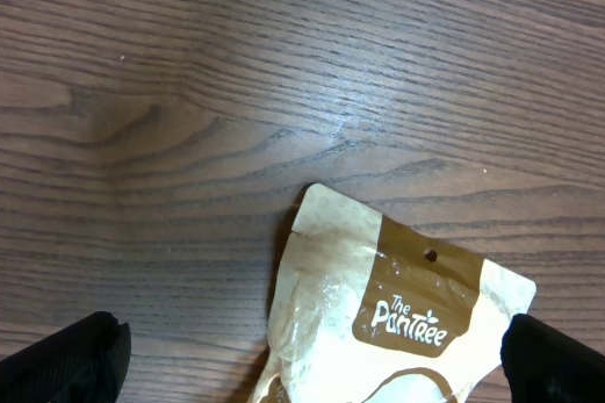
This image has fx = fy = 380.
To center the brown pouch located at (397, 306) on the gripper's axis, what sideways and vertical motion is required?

Right: 0.049 metres, down: 0.059 metres.

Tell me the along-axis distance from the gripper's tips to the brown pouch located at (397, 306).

Roughly 0.077 metres.

